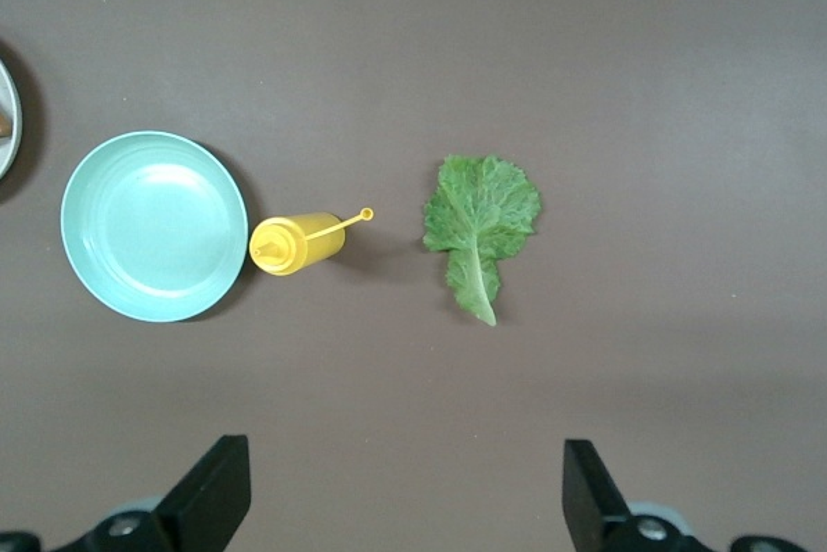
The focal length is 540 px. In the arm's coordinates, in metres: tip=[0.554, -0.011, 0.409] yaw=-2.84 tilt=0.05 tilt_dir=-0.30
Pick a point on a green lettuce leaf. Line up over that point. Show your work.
Green lettuce leaf: at (481, 211)
Where the gripper would land: (449, 281)
Offset right in the picture ≈ 0.033 m
Offset up in the picture ≈ 0.072 m
Picture right, in the arm's axes = (cos(yaw), sin(yaw)) = (cos(-2.84), sin(-2.84)) = (-0.955, -0.297)
Picture up, in the arm's axes = (-sin(yaw), cos(yaw)) = (0.297, -0.955)
Move = offset right × picture right + offset up × picture up = 0.033 × (-0.955, -0.297) + 0.072 × (0.297, -0.955) = (-0.010, -0.079) m
Goal = tip + move = (0.554, -0.011) + (-0.010, -0.079) = (0.544, -0.090) m
Distance to move = √((-0.010)² + (-0.079)²) = 0.080 m
Lined up before moving (within 0.02 m)? 0.080 ≥ 0.02, so no
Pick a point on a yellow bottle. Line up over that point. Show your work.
Yellow bottle: at (284, 243)
Where the gripper would land: (449, 281)
Offset right in the picture ≈ -0.125 m
Offset up in the picture ≈ 0.048 m
Picture right, in the arm's axes = (cos(yaw), sin(yaw)) = (cos(-2.84), sin(-2.84)) = (-0.955, -0.297)
Picture up, in the arm's axes = (-sin(yaw), cos(yaw)) = (0.297, -0.955)
Move = offset right × picture right + offset up × picture up = -0.125 × (-0.955, -0.297) + 0.048 × (0.297, -0.955) = (0.134, -0.009) m
Goal = tip + move = (0.554, -0.011) + (0.134, -0.009) = (0.688, -0.020) m
Distance to move = √(0.134² + (-0.009)²) = 0.134 m
Lined up before moving (within 0.02 m)? 0.134 ≥ 0.02, so no
